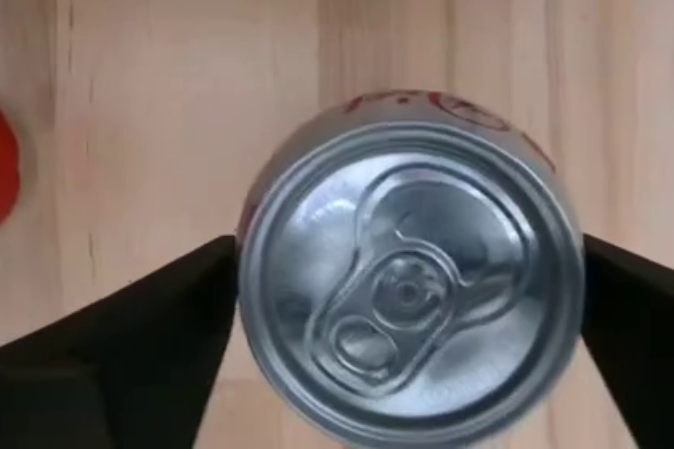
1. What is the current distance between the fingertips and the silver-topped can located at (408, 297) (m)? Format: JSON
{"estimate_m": 0.020}
